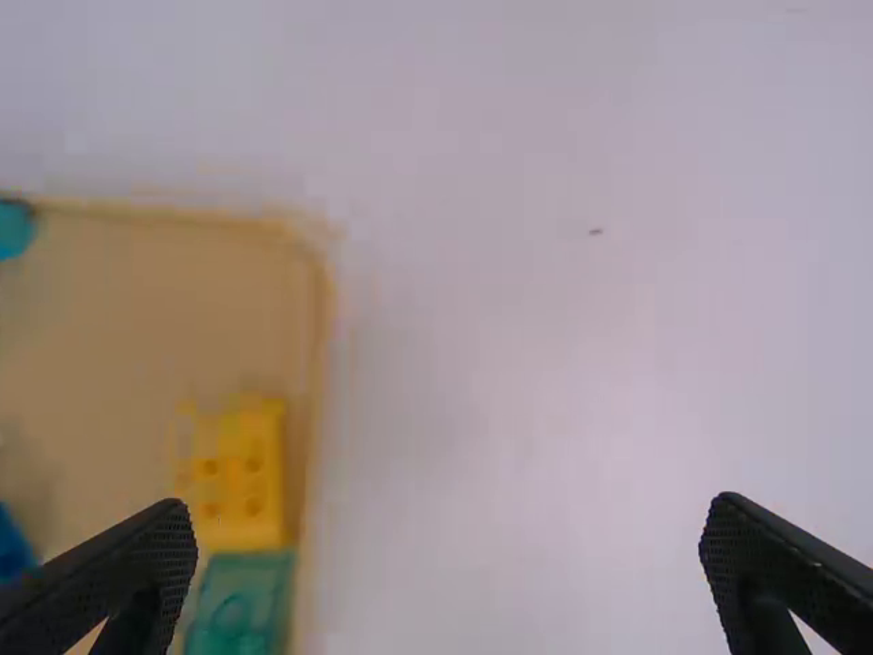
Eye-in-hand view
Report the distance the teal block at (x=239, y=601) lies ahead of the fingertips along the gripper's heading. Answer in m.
About 0.072 m.
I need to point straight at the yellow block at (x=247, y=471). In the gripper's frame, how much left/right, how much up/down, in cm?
Left by 8.1 cm; down by 7.1 cm.
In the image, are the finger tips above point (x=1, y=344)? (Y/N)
N.
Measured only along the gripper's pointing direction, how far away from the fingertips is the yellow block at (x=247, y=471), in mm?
About 96 mm.
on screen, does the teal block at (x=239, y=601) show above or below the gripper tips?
Below.
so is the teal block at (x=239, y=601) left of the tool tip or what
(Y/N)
Y.
